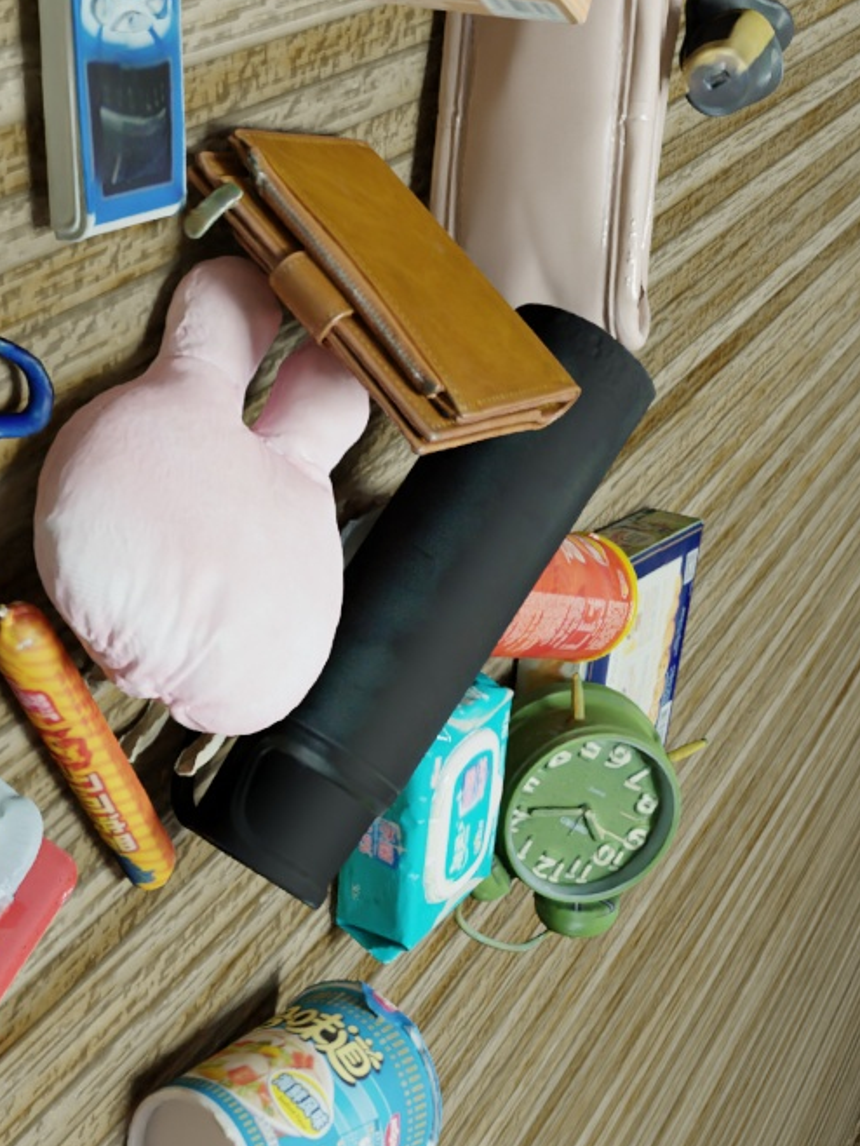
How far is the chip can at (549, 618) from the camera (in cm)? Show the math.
Edge pixels: (346, 560), (636, 586)
Real size across the view ≈ 14.0 cm
Apparent size = sqrt((636 - 346)^2 + (586 - 560)^2) = 291 px
Focal length ≈ 1600 px
Distance = focal length * real size / apparent size = 1600 * 14.0 / 291 = 77.0 cm
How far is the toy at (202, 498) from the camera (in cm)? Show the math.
Edge pixels: (208, 259), (208, 734)
Real size across the view ≈ 16.1 cm
Apparent size = 734 - 259 = 475 px
Distance = focal length * real size / apparent size = 1600 * 16.1 / 475 = 54.2 cm
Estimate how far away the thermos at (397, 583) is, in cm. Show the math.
Edge pixels: (607, 331), (229, 858)
Real size across the view ≈ 25.2 cm
Apparent size = sqrt((607 - 229)^2 + (858 - 331)^2) = 649 px
Distance = focal length * real size / apparent size = 1600 * 25.2 / 649 = 62.1 cm
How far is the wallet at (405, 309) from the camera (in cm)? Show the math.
Edge pixels: (231, 131), (543, 428)
Real size across the view ≈ 15.1 cm
Apparent size = sqrt((543 - 231)^2 + (428 - 131)^2) = 431 px
Distance = focal length * real size / apparent size = 1600 * 15.1 / 431 = 56.1 cm
